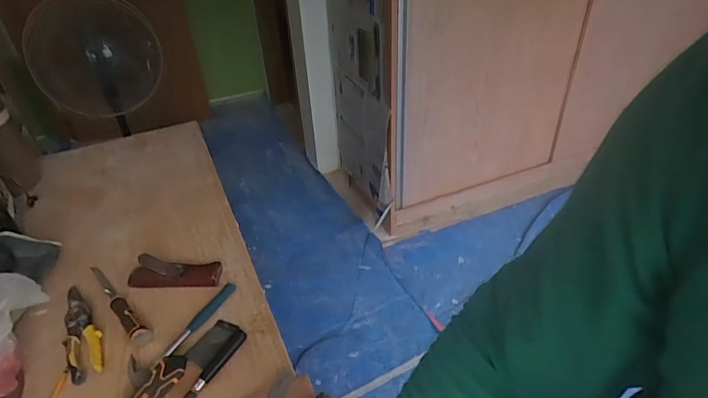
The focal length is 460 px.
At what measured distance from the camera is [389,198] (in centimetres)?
184.2

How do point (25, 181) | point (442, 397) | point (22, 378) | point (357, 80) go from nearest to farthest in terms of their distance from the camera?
point (442, 397), point (22, 378), point (25, 181), point (357, 80)

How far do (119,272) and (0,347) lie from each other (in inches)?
10.56

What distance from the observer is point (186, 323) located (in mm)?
906

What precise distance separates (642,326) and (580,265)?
3.9 centimetres

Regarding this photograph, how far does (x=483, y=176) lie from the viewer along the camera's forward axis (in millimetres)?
2004

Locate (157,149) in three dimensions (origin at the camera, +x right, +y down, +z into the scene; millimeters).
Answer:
(-613, -154, 1437)

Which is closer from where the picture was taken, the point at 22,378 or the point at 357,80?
the point at 22,378

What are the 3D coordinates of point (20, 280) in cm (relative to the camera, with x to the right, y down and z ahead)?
(-53.2, 13.0, 73.2)

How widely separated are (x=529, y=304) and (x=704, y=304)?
0.116 metres

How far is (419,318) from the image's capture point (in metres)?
1.629

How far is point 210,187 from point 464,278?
0.963m

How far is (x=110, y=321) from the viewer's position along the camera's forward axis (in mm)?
885

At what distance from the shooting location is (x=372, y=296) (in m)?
1.716

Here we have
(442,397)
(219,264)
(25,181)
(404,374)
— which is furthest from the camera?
(404,374)

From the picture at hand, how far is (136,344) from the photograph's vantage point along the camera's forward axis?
33.66 inches

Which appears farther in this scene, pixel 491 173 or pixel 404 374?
pixel 491 173

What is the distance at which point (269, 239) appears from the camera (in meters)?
2.019

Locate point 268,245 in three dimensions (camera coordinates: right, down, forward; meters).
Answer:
(-0.368, 0.199, 1.970)

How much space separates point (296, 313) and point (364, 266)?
1.152 feet

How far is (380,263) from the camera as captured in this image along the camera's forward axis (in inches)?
73.37

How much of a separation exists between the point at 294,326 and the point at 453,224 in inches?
32.59

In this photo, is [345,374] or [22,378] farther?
[345,374]
